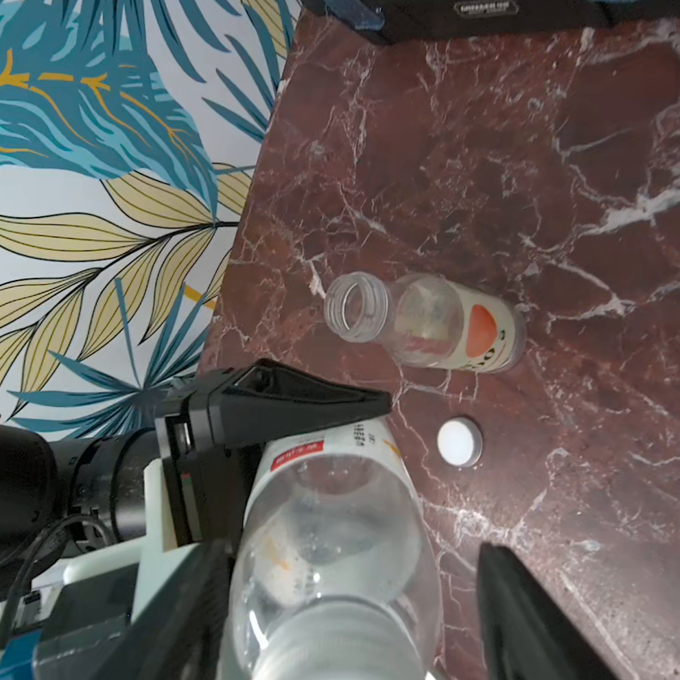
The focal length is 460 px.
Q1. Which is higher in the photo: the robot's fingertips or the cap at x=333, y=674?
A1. The robot's fingertips

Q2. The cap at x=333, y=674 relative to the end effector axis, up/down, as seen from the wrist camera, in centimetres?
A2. Down: 1.4 cm

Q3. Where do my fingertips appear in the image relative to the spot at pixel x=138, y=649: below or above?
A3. Above

